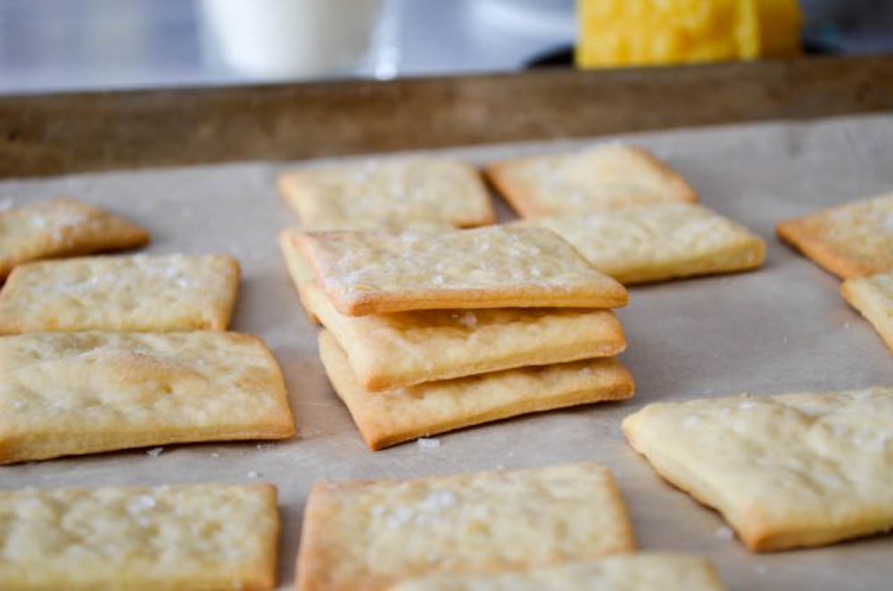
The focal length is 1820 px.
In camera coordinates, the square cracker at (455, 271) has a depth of 31 centimeters.
